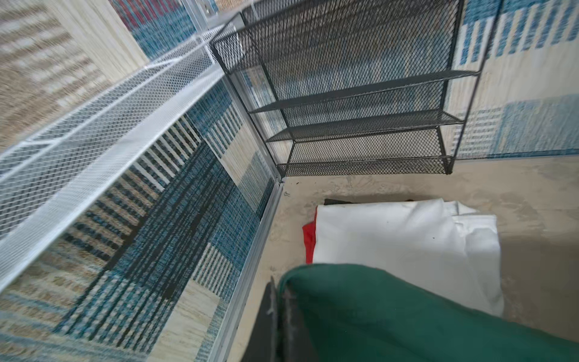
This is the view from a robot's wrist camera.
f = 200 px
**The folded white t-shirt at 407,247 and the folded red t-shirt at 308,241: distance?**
approx. 7.2 in

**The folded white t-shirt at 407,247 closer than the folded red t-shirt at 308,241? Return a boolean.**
true

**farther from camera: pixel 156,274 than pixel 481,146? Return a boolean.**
false

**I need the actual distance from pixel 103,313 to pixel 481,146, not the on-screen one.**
approx. 28.2 in

